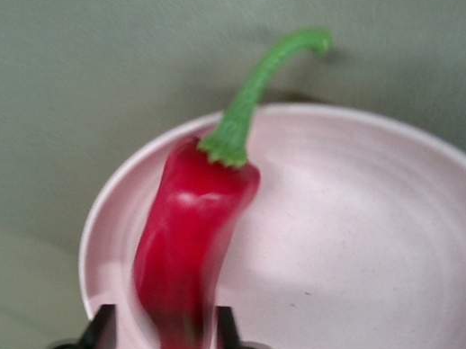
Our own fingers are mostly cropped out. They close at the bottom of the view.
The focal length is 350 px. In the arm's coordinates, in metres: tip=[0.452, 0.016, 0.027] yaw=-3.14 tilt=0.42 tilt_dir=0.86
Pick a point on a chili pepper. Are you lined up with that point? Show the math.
Chili pepper: pixel (209, 180)
Going straight down, the gripper lands at: (165, 338)
Gap right in the picture ~ 0.022 m
Gap up in the picture ~ 0.083 m
Picture right, in the arm's axes = (cos(yaw), sin(yaw)) = (cos(-3.14), sin(-3.14)) = (-1.000, -0.002)
Picture up, in the arm's axes = (-sin(yaw), cos(yaw)) = (0.002, -1.000)
Move = gap right * picture right + gap up * picture up = 0.022 * (-1.000, -0.002) + 0.083 * (0.002, -1.000) = (-0.022, -0.083) m
New position = tip + move = (0.452, 0.016) + (-0.022, -0.083) = (0.430, -0.067) m
Length of the move = sqrt((-0.022)**2 + (-0.083)**2) = 0.086 m
Lined up (within 0.02 m)? 0.086 >= 0.02, so no
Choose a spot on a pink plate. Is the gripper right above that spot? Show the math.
Pink plate: pixel (347, 270)
Going straight down, the gripper lands at: (165, 338)
Gap right in the picture ~ 0.079 m
Gap up in the picture ~ 0.032 m
Picture right, in the arm's axes = (cos(yaw), sin(yaw)) = (cos(-3.14), sin(-3.14)) = (-1.000, -0.002)
Picture up, in the arm's axes = (-sin(yaw), cos(yaw)) = (0.002, -1.000)
Move = gap right * picture right + gap up * picture up = 0.079 * (-1.000, -0.002) + 0.032 * (0.002, -1.000) = (-0.079, -0.032) m
New position = tip + move = (0.452, 0.016) + (-0.079, -0.032) = (0.373, -0.016) m
Length of the move = sqrt((-0.079)**2 + (-0.032)**2) = 0.085 m
Lined up (within 0.02 m)? 0.085 >= 0.02, so no
